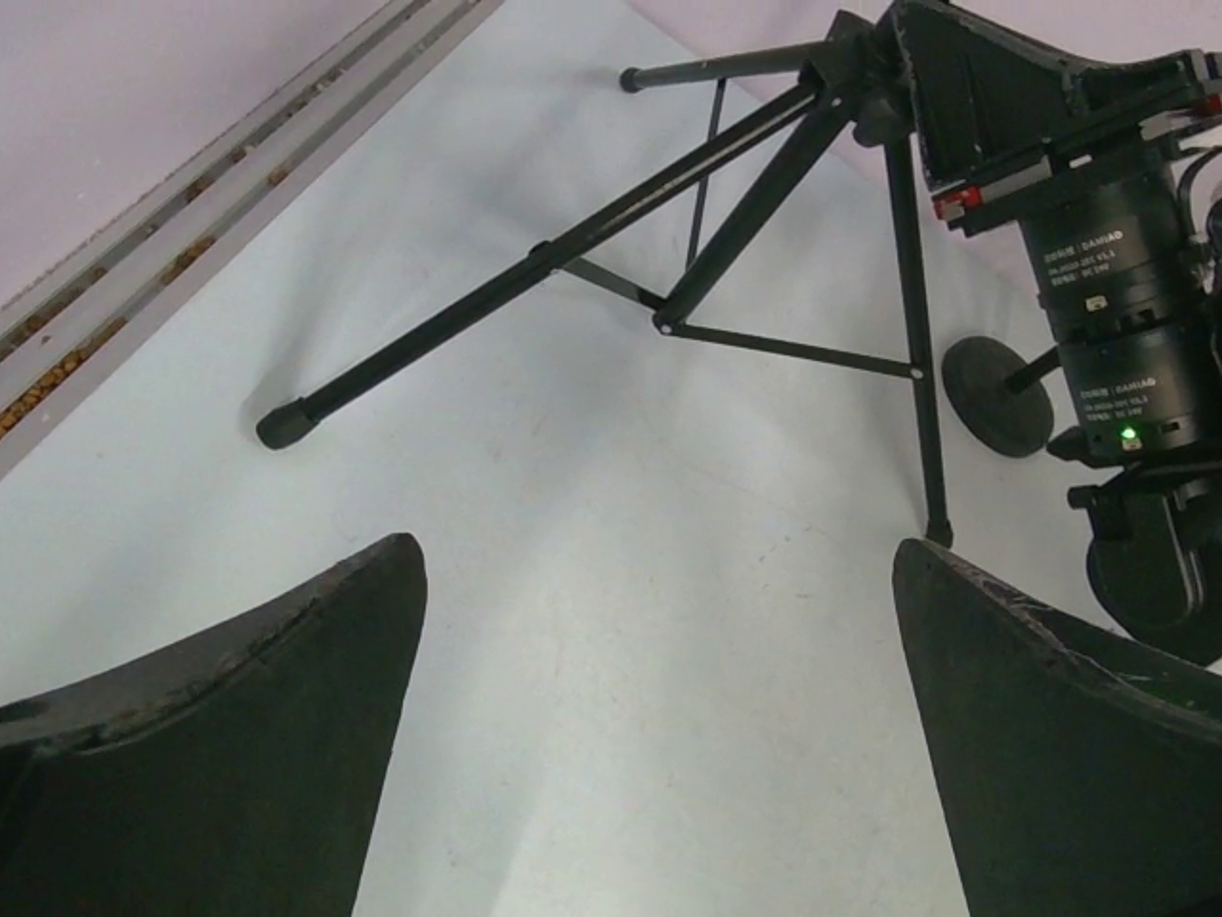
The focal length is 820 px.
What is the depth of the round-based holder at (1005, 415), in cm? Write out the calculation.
Real size ≈ 11.2 cm
Opposite edges: (959, 340), (1034, 453)
Size in the image = sqrt((1034 - 959)^2 + (453 - 340)^2) = 136 px
Depth = focal length * real size / size in the image = 820 * 11.2 / 136 = 67.5 cm
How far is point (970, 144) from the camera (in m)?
0.339
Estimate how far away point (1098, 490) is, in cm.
33.3
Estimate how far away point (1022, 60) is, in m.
0.325
